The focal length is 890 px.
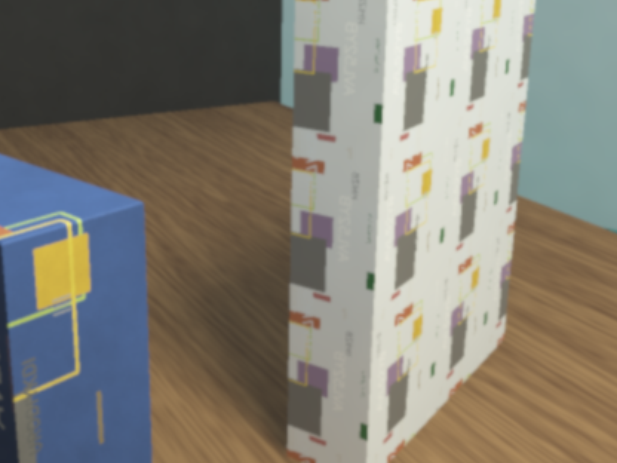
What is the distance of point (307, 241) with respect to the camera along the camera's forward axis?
0.488 metres

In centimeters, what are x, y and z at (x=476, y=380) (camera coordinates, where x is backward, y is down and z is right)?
(-63.4, 10.3, 11.7)

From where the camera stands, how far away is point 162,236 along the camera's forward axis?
88.3cm

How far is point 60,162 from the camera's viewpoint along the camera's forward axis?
1.124m

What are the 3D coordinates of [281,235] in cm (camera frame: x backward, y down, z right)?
(-89.5, 0.3, -2.8)

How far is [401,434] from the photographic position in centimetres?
54.7

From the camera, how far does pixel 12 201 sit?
31.3 cm

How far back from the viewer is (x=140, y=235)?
31.9cm

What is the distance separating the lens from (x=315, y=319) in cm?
50.0

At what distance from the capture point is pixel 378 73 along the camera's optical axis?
1.428ft

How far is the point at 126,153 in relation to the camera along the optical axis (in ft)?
3.842

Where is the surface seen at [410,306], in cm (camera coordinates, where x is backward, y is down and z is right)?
(-52.0, 4.3, 5.8)
